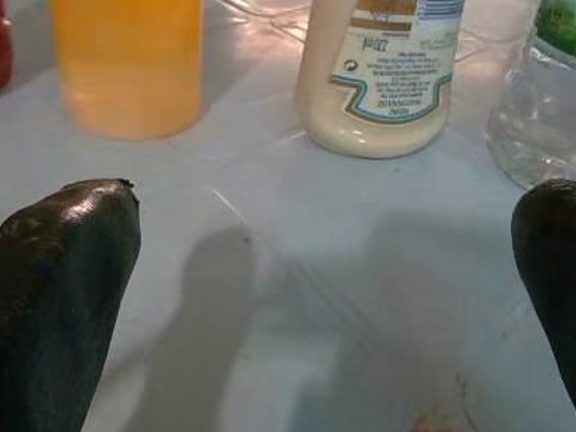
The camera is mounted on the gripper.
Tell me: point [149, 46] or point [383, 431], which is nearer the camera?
point [383, 431]
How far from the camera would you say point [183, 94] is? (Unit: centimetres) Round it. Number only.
22
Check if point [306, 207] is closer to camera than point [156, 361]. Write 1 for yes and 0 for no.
0
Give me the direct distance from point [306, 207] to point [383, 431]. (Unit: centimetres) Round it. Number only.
8
